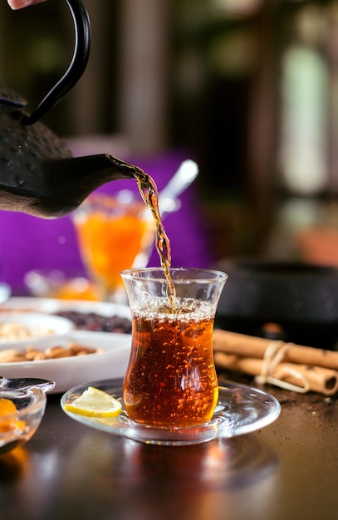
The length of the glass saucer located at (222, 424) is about 11.9 centimeters.
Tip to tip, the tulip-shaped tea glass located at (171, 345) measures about 9.0 centimeters.
